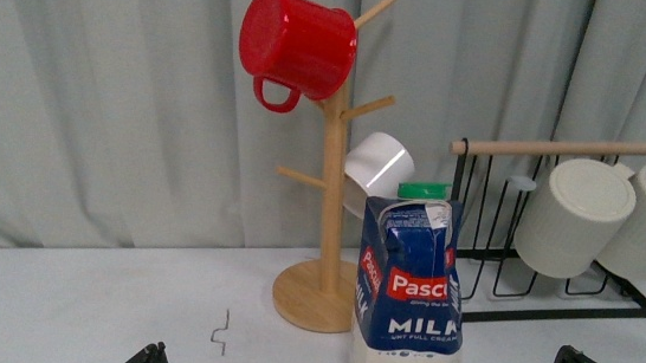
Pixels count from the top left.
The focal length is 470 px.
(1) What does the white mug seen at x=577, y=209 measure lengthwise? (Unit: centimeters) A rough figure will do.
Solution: approximately 12 centimetres
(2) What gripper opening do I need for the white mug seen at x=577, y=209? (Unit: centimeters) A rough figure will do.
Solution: approximately 8 centimetres
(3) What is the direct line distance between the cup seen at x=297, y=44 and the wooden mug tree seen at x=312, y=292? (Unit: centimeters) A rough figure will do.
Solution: approximately 27 centimetres
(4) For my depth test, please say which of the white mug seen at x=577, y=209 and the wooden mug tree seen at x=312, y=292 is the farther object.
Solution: the wooden mug tree
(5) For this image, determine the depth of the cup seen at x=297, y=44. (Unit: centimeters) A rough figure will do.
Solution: approximately 34 centimetres
